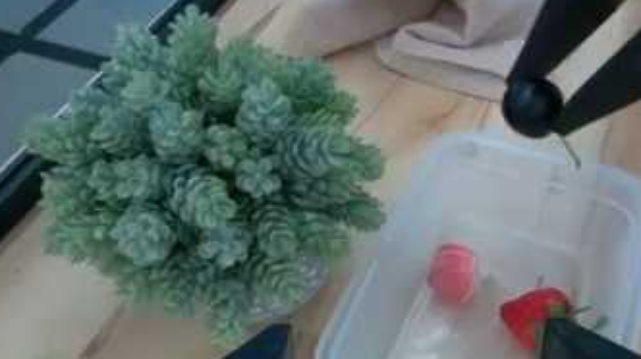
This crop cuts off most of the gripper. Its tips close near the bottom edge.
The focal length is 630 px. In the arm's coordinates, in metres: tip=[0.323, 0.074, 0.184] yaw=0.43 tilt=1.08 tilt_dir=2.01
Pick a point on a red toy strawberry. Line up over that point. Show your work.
Red toy strawberry: at (545, 303)
Where the gripper would land: below the image
Error right in the image ≈ 0.078 m
Error up in the image ≈ 0.119 m
Image right, in the arm's axes = (cos(yaw), sin(yaw)) = (cos(0.43), sin(0.43)) = (0.909, 0.417)
Image up, in the arm's axes = (-sin(yaw), cos(yaw)) = (-0.417, 0.909)
Move = error right × image right + error up × image up = 0.078 × (0.909, 0.417) + 0.119 × (-0.417, 0.909) = (0.021, 0.141) m
New position = tip + move = (0.323, 0.074) + (0.021, 0.141) = (0.344, 0.215) m
Distance to move = √(0.021² + 0.141²) = 0.143 m
Lined up before moving (within 0.02 m)? 0.143 ≥ 0.02, so no
